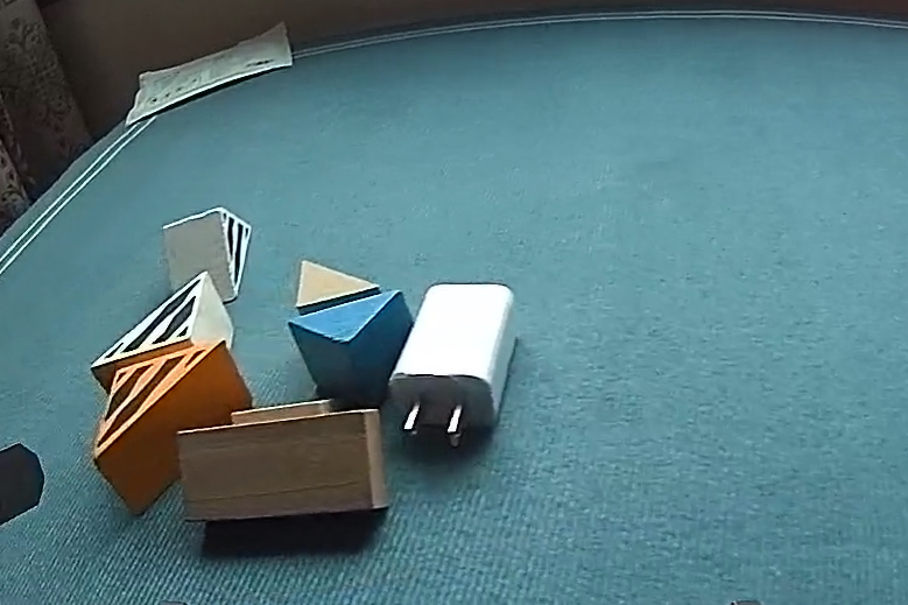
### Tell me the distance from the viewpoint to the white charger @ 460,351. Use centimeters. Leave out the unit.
20.7

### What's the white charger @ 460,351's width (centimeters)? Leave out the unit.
3.2

